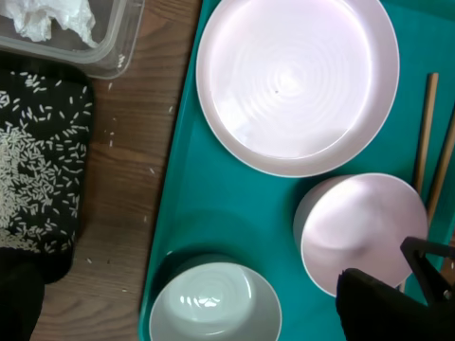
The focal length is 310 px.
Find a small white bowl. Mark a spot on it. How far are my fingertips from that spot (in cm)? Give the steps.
Where the fingertips would meet: at (188, 280), depth ≈ 9.5 cm
Small white bowl: at (359, 212), depth ≈ 31.4 cm
Forward = object depth − fingertip depth = 31.4 − 9.5 = 21.9 cm
Right of the fingertips ≈ 17.3 cm
Down from the fingertips ≈ 0.8 cm
Total distance = √(forward² + right² + down²) = √(21.9² + 17.3² + 0.8²) = 27.9 cm
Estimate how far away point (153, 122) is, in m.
0.291
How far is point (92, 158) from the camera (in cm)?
29.1
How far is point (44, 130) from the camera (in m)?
0.281
